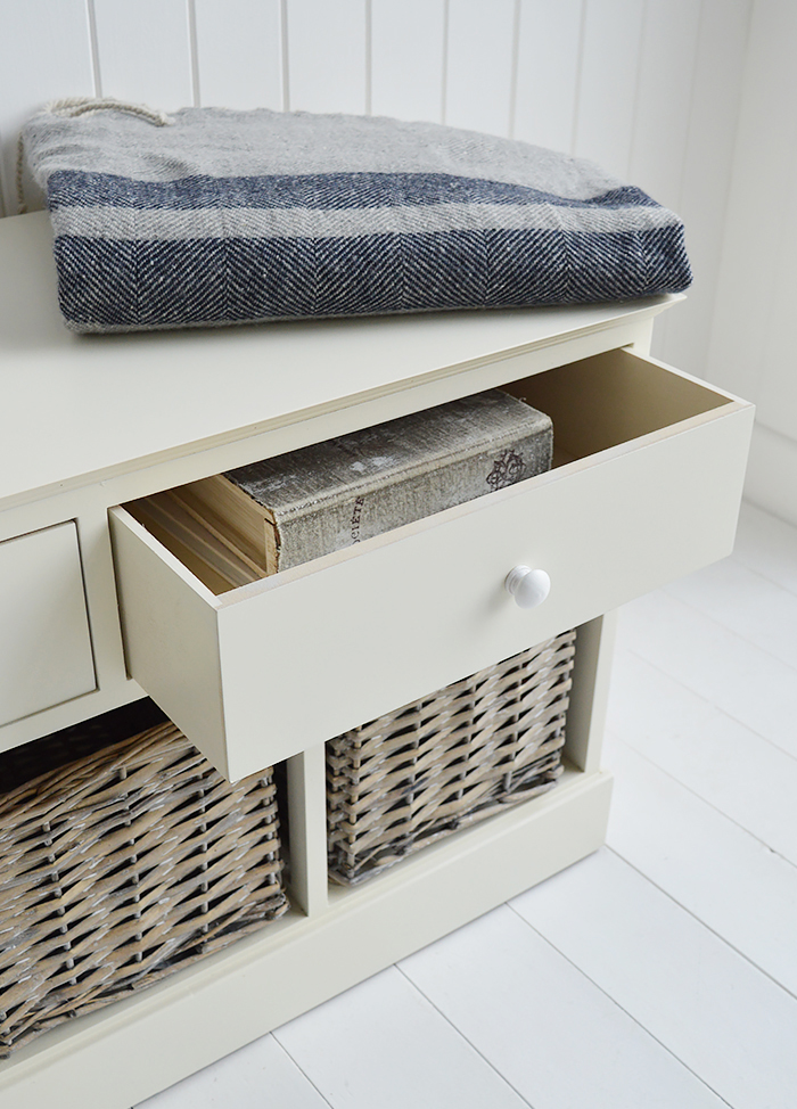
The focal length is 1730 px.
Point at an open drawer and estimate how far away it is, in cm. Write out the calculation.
Pixel: (443, 573)
Edge pixels: (156, 700), (748, 436)
Size in pixels = √((748 - 156)² + (700 - 436)²) = 648 px
Real size ≈ 34.2 cm
Depth = focal length × real size / size in pixels = 1730 × 34.2 / 648 = 91.3 cm
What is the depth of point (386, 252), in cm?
95.9
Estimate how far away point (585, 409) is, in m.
1.102
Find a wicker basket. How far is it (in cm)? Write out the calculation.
Pixel: (448, 761)
Edge pixels: (329, 840), (573, 658)
Size in pixels = √((573 - 329)² + (840 - 658)²) = 304 px
Real size ≈ 20.1 cm
Depth = focal length × real size / size in pixels = 1730 × 20.1 / 304 = 114.4 cm
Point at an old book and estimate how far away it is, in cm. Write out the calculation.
Pixel: (352, 485)
Edge pixels: (161, 536), (550, 427)
Size in pixels = √((550 - 161)² + (536 - 427)²) = 404 px
Real size ≈ 22.8 cm
Depth = focal length × real size / size in pixels = 1730 × 22.8 / 404 = 97.6 cm
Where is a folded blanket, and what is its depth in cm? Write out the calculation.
Pixel: (328, 220)
Edge pixels: (50, 206), (679, 238)
Size in pixels = √((679 - 50)² + (238 - 206)²) = 630 px
Real size ≈ 35.9 cm
Depth = focal length × real size / size in pixels = 1730 × 35.9 / 630 = 98.6 cm
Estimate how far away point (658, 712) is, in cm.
141.4
